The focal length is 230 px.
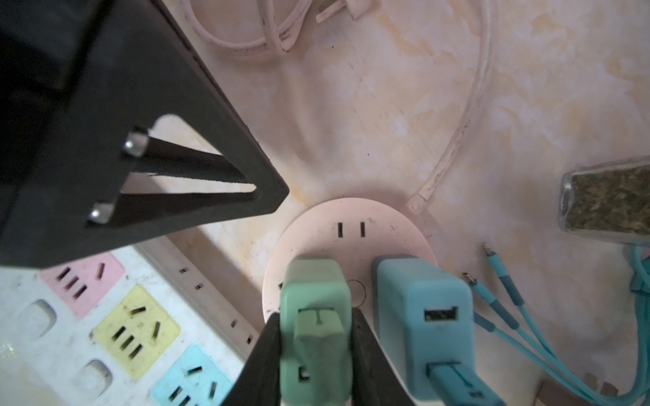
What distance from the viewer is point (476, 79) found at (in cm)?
16.6

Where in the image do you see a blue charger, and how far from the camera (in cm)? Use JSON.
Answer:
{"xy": [421, 309], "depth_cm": 8.2}

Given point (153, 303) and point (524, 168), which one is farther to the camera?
point (524, 168)

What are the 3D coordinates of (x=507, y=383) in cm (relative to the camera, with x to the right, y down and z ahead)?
(12.9, 12.0, 15.3)

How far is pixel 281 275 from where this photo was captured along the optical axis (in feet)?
0.409

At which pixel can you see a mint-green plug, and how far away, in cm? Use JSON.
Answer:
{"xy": [317, 316], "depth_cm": 7.5}

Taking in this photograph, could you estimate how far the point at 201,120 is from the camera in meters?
0.061

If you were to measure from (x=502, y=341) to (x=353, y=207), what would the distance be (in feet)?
0.458

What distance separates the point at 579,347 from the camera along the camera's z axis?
0.156 m

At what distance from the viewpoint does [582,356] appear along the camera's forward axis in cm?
15.6

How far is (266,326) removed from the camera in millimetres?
82

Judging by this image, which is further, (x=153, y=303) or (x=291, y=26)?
(x=291, y=26)

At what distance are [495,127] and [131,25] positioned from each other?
205mm

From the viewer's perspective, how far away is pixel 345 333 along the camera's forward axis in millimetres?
77

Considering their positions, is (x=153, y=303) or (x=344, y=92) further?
(x=344, y=92)

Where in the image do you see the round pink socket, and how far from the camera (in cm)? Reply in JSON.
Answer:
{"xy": [387, 225], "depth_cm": 12.9}

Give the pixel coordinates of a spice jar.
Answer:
(608, 204)

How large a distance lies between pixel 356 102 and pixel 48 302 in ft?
0.686

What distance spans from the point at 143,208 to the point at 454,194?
0.580 feet

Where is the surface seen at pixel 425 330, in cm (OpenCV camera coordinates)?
(4.0, 4.6, 8.2)

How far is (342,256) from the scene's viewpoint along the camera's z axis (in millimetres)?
127
